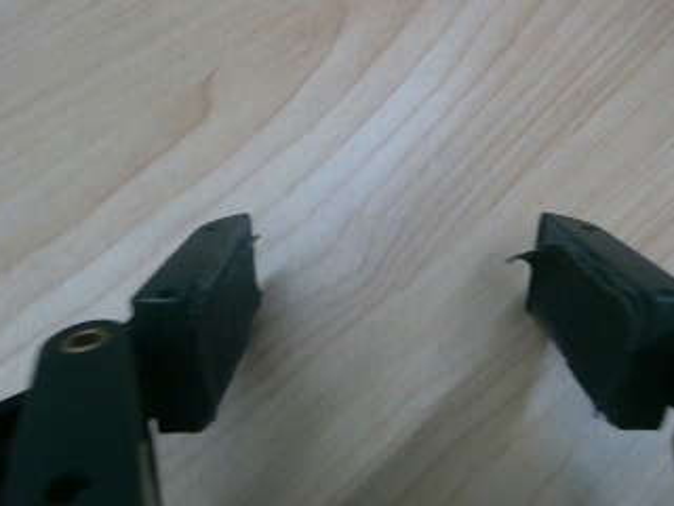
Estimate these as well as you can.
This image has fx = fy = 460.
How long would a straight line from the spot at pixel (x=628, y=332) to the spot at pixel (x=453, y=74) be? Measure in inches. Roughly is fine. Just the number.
4
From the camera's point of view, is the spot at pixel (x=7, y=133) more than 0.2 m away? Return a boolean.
False
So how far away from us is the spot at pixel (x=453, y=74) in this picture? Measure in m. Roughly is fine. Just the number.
0.13
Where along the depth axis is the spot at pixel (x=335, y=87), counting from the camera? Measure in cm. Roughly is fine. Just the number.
13
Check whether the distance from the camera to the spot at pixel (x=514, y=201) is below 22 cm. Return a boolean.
True
